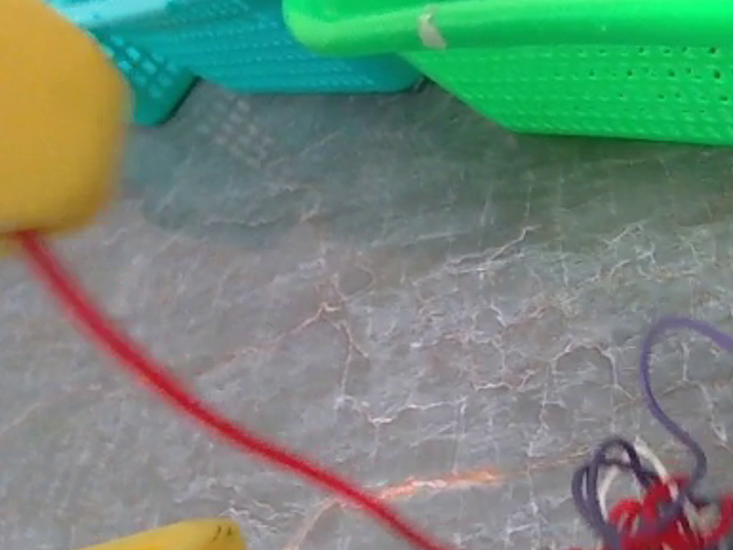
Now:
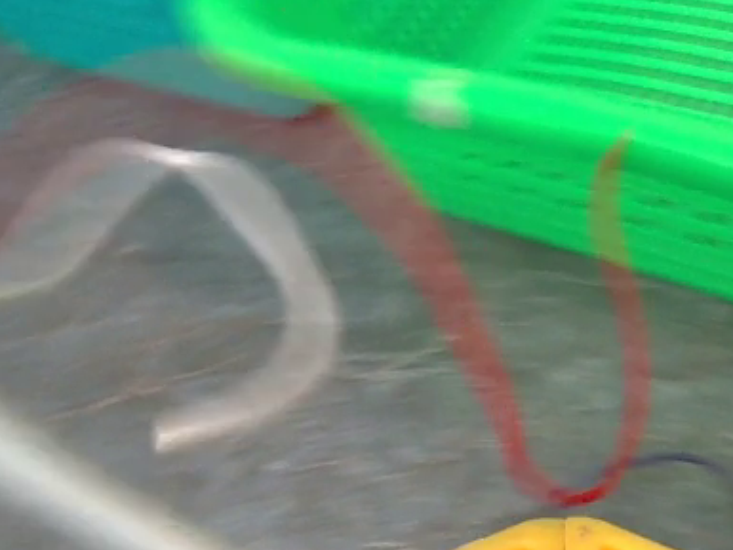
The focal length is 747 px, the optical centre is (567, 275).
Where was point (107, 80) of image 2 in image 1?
[284, 95]
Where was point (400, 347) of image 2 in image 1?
[493, 243]
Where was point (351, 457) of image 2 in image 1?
[463, 329]
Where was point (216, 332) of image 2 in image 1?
[369, 260]
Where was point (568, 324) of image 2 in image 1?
[616, 198]
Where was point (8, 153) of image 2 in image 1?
[230, 166]
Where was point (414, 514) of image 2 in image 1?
[507, 362]
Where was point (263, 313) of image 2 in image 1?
[399, 239]
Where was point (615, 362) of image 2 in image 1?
[654, 220]
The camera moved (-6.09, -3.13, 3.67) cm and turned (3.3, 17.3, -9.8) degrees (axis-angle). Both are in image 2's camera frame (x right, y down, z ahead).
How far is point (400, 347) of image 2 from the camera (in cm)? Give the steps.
Same point in image 1: (493, 243)
Lens distortion: small
With the camera's turn undone = (493, 243) rotated by (-3.3, -17.3, 9.8) degrees = (255, 252)
Shift in x = 255 - 400 = -145 px
Pixels from centre = 255 - 567 = -312 px
Depth = (focal length * move right - pixels from centre * move ahead) / shift = (747 * (-6.09) - (-312) * 3.67) / (-145) = (-4549.23 - (-1145.04)) / (-145) = -3404.19 / (-145) = 23.5 cm
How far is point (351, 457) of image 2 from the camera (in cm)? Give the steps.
Same point in image 1: (463, 329)
Lens distortion: small
With the camera's turn undone = (463, 329) rotated by (-3.3, -17.3, 9.8) degrees = (202, 339)
Shift in x = 202 - 351 = -149 px
Pixels from centre = 202 - 567 = -365 px
Depth = (focal length * move right - pixels from centre * move ahead) / shift = (747 * (-6.09) - (-365) * 3.67) / (-149) = (-4549.23 - (-1339.55)) / (-149) = -3209.68 / (-149) = 21.5 cm
